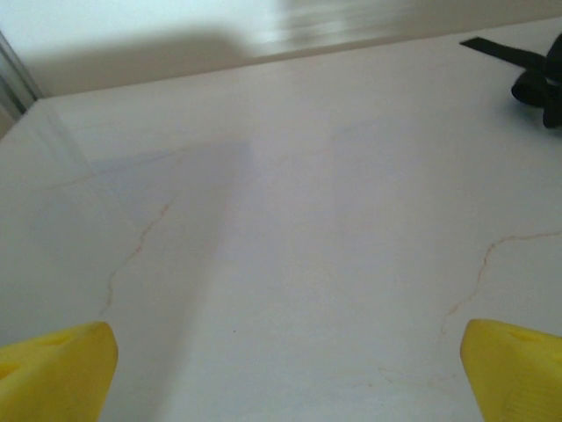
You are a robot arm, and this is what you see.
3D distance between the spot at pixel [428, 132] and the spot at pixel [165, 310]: 23.1 cm
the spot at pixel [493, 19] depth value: 42.6 cm
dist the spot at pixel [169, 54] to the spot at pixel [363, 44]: 24.7 cm
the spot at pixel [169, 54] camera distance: 43.5 cm
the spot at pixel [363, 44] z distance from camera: 43.7 cm
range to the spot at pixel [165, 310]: 18.9 cm
